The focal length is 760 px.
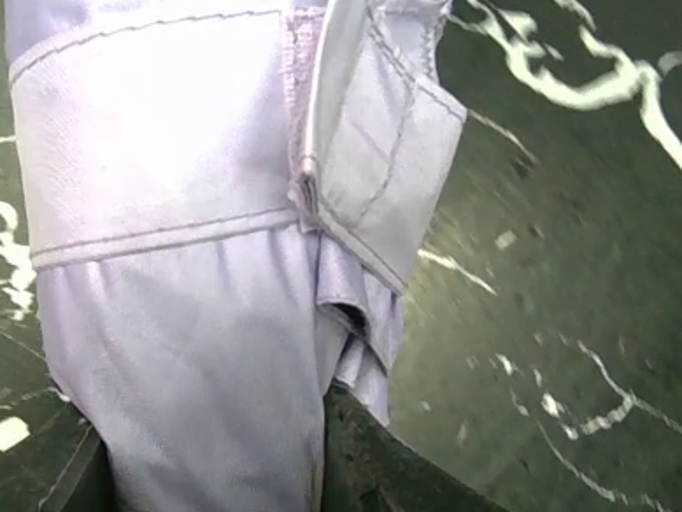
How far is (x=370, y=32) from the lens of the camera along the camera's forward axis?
9.9 centimetres

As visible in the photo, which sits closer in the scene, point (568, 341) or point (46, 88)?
point (46, 88)

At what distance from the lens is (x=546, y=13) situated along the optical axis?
0.532 feet

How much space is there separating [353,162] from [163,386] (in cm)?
3.8

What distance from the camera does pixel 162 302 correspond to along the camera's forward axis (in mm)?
95

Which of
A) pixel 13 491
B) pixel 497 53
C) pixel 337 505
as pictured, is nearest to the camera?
pixel 13 491

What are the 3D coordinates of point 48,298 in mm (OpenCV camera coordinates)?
(-41, 6, 101)

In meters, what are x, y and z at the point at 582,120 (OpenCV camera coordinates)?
(0.048, -0.027, 0.165)

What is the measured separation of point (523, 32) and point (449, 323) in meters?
0.060

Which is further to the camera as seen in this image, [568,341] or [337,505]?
[568,341]

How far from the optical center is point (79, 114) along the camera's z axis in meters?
0.092

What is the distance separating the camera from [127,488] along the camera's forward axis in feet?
0.335

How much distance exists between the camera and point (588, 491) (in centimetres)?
16.8

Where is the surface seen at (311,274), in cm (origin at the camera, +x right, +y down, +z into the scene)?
(-0.4, 0.3, 10.1)

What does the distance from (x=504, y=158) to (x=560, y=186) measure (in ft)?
0.044

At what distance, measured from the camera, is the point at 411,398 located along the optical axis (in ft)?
0.521

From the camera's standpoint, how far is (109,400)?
99 millimetres

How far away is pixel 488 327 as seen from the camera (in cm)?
16.2

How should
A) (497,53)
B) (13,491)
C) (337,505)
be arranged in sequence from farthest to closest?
(497,53) → (337,505) → (13,491)

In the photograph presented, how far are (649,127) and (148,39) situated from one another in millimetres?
116

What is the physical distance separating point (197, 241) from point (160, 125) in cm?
1.5

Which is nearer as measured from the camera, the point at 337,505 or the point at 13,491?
the point at 13,491
